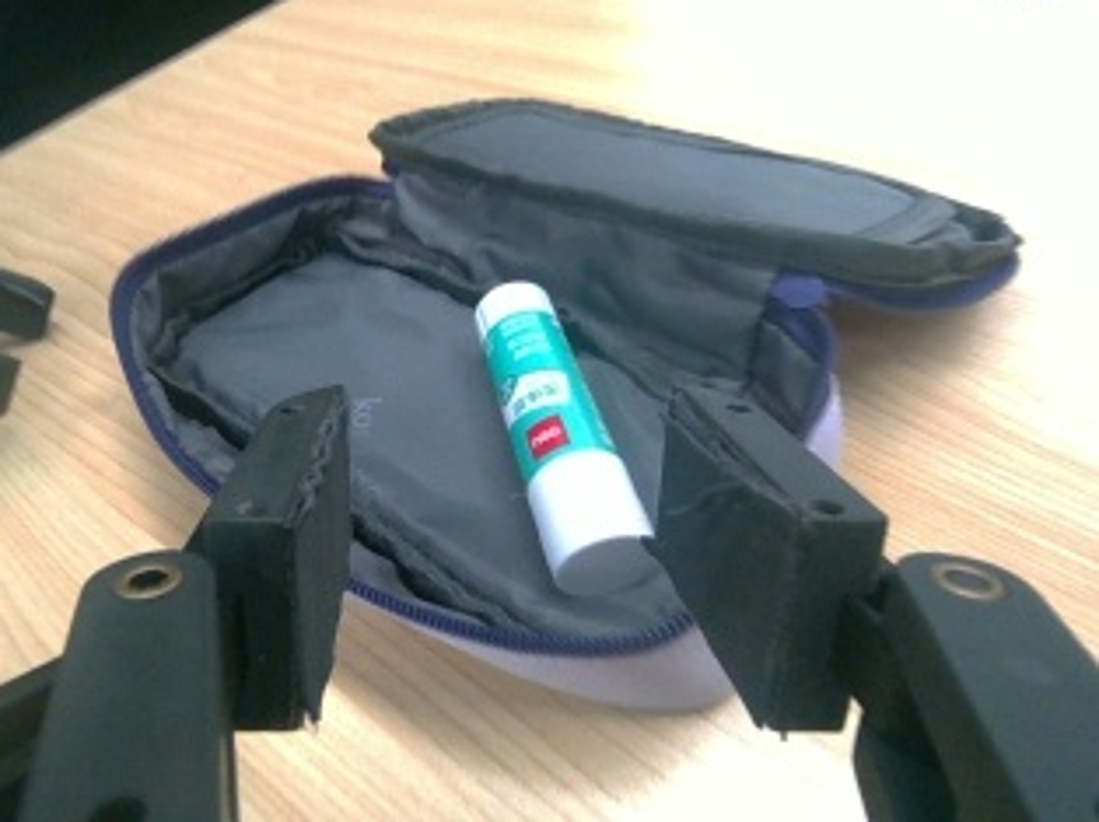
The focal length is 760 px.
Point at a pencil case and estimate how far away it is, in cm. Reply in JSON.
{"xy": [687, 236], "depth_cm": 22.0}
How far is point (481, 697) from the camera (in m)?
0.180
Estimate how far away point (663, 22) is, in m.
0.417
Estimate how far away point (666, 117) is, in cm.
34.8
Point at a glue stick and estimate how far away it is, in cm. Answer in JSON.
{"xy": [589, 519], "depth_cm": 17.3}
